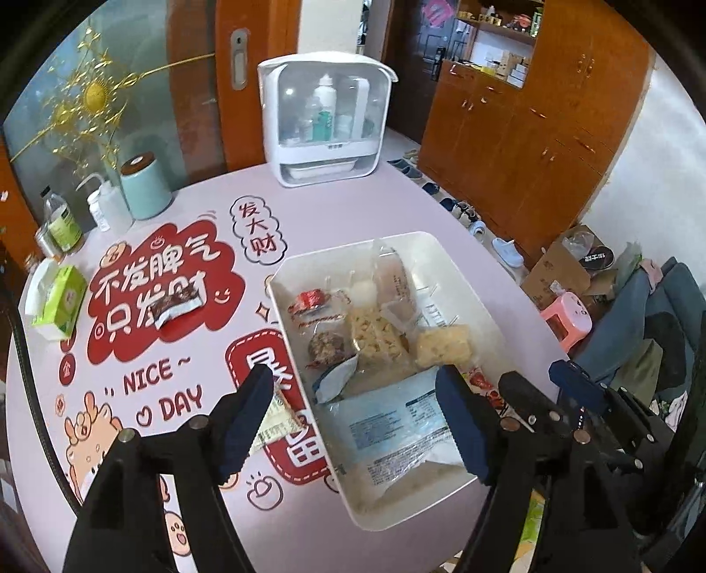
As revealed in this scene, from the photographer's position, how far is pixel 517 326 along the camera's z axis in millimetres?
414

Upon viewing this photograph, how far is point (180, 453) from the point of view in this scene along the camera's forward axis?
0.061 metres

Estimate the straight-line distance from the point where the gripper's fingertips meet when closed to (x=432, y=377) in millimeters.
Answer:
203

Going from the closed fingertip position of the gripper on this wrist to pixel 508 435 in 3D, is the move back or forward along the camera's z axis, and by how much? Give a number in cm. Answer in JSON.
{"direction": "back", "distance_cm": 6.1}

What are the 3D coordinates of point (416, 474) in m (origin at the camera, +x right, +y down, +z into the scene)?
(0.079, 0.211, 0.269)

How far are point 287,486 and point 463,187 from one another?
2149 millimetres

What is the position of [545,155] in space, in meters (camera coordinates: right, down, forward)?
(1.176, -0.871, 1.156)

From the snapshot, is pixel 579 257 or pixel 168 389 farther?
pixel 579 257

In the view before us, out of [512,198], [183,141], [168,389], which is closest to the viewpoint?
[168,389]

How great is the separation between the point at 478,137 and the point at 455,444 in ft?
6.524

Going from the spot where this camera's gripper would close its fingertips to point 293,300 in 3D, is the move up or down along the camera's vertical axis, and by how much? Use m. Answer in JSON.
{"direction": "up", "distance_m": 0.033}

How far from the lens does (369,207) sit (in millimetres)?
553

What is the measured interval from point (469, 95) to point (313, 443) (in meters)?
2.145

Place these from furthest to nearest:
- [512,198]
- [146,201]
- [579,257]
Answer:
[512,198]
[579,257]
[146,201]

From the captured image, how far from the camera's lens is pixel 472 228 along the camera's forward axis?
5.581ft

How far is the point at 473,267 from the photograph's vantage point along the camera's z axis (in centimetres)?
48.3

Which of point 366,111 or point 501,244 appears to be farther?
point 501,244

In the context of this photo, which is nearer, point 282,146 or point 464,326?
point 464,326

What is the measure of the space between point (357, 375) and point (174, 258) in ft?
1.265

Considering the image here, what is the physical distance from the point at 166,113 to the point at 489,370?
0.832m

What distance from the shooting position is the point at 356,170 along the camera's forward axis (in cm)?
60.2

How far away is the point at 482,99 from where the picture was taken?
132.5 centimetres

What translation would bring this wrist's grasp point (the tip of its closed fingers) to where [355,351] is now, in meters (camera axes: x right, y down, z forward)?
(0.006, 0.030, 0.194)

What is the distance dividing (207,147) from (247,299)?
473mm

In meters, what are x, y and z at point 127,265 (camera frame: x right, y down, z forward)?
(-0.443, -0.067, 0.400)

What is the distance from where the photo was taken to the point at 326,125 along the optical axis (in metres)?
0.486

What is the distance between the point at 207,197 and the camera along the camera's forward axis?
532 mm
